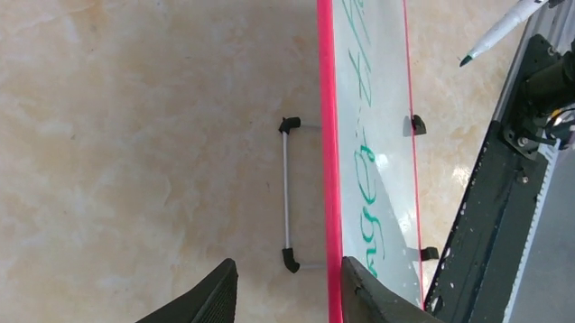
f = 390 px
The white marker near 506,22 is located 183 millimetres from the end effector's fingertips.
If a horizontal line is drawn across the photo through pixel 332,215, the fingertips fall below it.
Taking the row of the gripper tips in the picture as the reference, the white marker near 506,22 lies above it.
